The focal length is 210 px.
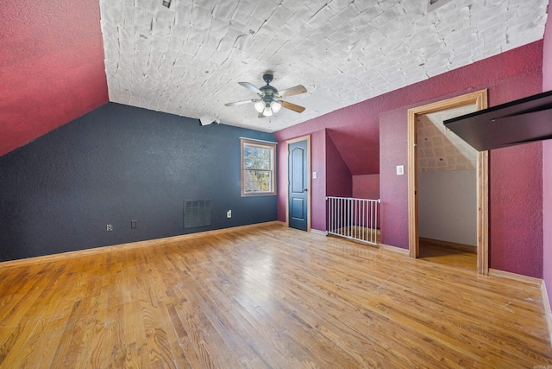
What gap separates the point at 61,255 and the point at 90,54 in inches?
114

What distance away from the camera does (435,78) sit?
107 inches

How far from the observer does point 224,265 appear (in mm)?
2793

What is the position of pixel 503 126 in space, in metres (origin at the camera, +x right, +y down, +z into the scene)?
(0.78, -0.20, 0.73)

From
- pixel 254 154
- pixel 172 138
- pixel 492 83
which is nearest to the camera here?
pixel 492 83

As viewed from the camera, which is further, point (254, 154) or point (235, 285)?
point (254, 154)

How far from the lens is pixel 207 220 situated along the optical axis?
4535 mm

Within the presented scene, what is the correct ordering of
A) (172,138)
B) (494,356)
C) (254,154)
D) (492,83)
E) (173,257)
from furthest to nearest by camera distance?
(254,154), (172,138), (173,257), (492,83), (494,356)

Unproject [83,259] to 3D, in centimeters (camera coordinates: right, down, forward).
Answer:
(-286, 111, 312)

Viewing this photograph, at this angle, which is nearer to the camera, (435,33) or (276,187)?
(435,33)

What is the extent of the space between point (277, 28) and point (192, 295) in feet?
8.57

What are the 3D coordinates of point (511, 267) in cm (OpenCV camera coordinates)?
(258, 91, 231)

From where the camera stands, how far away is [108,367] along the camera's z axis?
4.05 feet

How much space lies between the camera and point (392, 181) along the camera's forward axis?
131 inches

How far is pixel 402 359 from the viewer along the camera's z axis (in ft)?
4.17

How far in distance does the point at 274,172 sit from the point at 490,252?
4183 mm

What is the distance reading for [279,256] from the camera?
3.14 meters

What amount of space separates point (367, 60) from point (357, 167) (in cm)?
280

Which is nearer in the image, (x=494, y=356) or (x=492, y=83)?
(x=494, y=356)

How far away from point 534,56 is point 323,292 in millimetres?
3158

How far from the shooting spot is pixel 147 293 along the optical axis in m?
2.09

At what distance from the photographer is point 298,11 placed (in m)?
1.72

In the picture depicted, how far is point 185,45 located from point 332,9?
4.72ft
